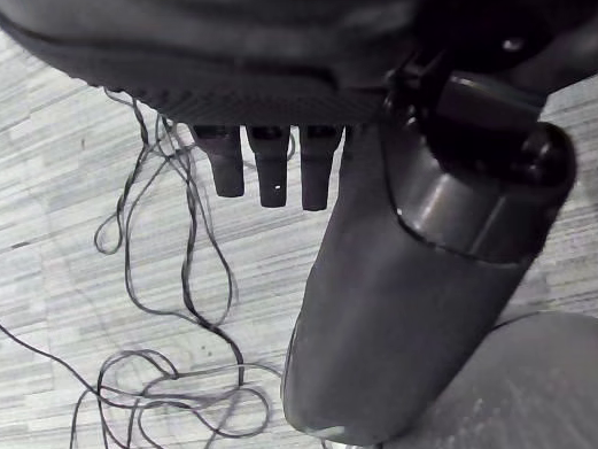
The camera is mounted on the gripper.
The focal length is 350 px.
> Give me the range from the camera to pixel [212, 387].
~69.4 cm
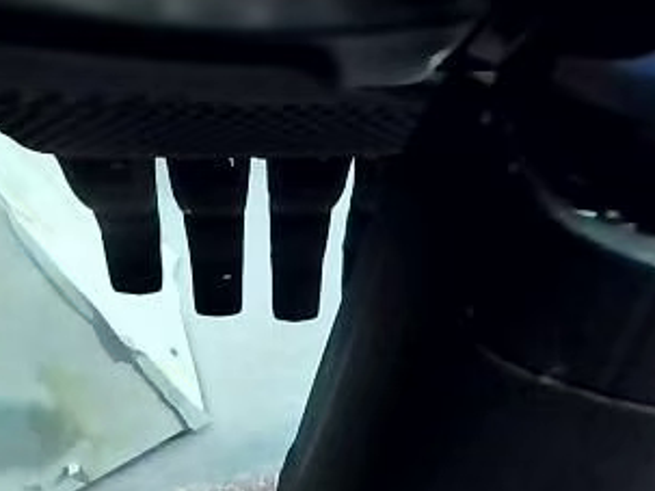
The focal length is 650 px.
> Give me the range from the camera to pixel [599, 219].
~5.4 cm
